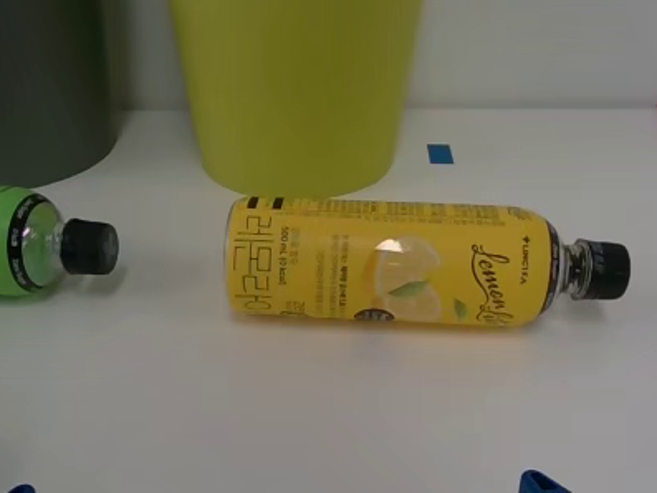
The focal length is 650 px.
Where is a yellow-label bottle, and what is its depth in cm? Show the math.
Position in the image: (384, 262)
Edge pixels: (227, 253), (629, 272)
Apparent size = √((629 − 227)² + (272 − 253)²) = 402 px
True size ≈ 20.7 cm
Depth = focal length × true size / apparent size = 650 × 20.7 / 402 = 33.5 cm
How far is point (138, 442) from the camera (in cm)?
29.9
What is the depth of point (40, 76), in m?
0.46
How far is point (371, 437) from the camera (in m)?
0.30
